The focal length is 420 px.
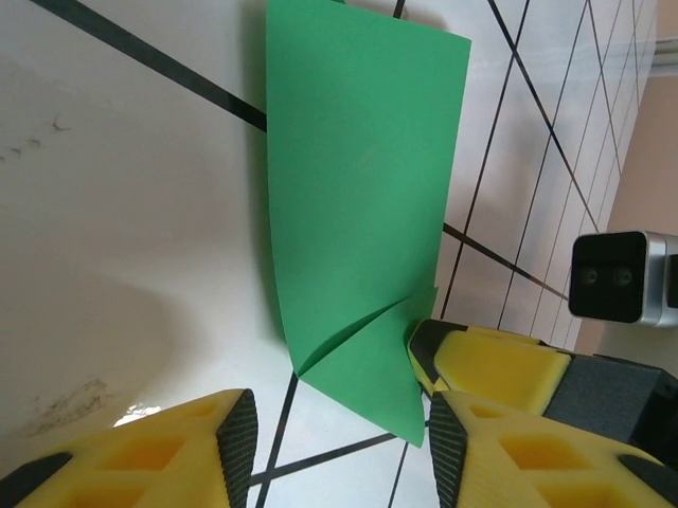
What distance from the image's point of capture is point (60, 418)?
0.081 meters

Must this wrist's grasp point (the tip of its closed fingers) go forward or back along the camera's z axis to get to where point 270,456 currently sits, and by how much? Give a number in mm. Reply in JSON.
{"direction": "forward", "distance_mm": 38}

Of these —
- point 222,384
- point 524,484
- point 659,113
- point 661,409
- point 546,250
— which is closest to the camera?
point 524,484

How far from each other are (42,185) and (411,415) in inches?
6.68

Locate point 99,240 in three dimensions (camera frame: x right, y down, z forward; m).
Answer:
(-0.046, -0.003, 0.080)

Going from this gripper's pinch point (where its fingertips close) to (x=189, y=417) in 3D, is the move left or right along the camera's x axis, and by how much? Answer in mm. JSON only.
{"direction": "left", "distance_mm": 29}

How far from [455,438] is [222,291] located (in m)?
0.063

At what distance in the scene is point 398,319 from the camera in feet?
0.551

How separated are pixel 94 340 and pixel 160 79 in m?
0.053

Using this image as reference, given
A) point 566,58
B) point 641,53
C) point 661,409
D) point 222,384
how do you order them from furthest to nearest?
point 641,53 → point 566,58 → point 661,409 → point 222,384

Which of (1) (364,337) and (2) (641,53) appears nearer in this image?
(1) (364,337)

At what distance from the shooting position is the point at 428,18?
0.149m

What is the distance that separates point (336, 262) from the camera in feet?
0.434

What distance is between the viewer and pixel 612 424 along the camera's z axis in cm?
13.2

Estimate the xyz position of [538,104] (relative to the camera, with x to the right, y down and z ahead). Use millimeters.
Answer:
(126, -95, 260)

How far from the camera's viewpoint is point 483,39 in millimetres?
184

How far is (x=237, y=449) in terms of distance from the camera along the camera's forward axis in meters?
0.084

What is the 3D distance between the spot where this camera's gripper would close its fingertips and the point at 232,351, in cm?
3.5

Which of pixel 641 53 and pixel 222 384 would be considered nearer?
pixel 222 384

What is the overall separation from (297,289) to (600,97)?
40.8cm

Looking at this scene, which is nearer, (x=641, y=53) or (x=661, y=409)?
(x=661, y=409)

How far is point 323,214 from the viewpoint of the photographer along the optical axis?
123 mm

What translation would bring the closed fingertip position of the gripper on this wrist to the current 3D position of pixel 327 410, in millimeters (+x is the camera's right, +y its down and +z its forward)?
(-5, 21, 57)

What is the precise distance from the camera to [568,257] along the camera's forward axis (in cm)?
43.1

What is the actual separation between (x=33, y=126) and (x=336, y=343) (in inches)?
4.03

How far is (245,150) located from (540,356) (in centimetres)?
11.1

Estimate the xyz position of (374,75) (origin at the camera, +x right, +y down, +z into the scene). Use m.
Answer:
(0.011, -0.054, 0.125)
